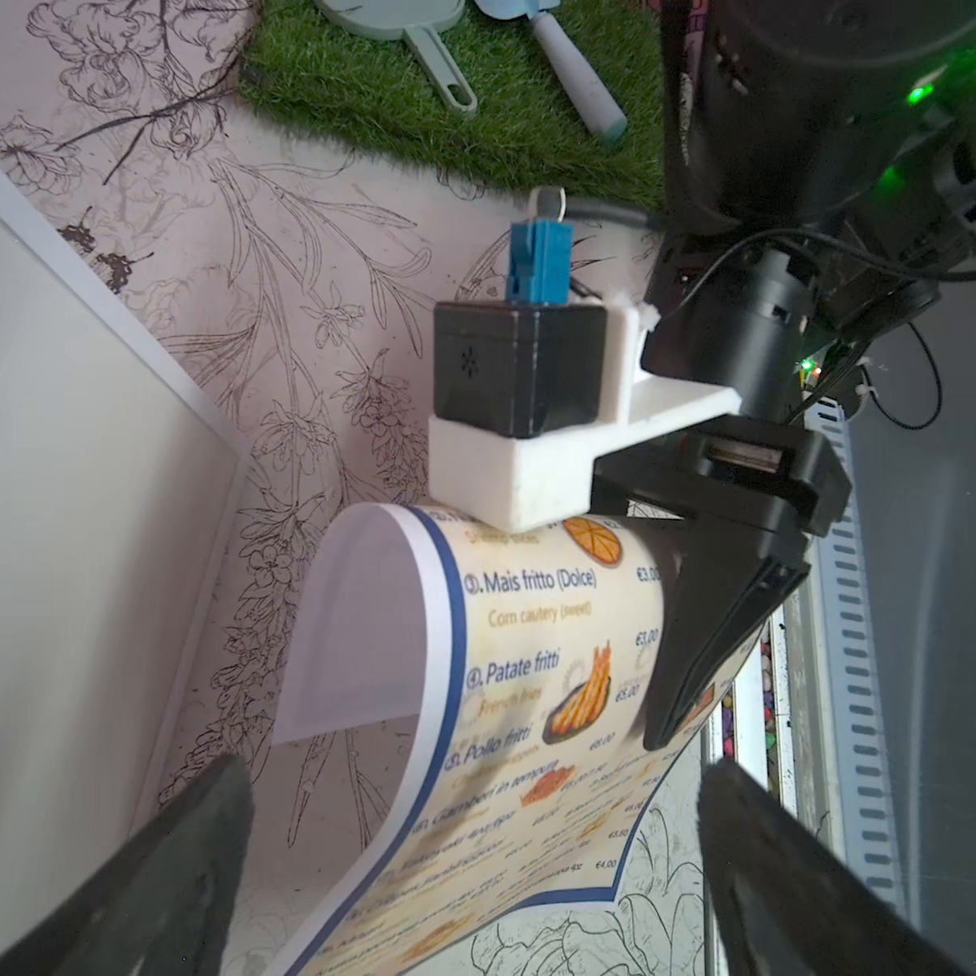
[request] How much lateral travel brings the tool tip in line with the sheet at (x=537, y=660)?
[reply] 0.013 m right
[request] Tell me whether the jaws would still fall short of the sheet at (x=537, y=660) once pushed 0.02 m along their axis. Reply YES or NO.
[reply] YES
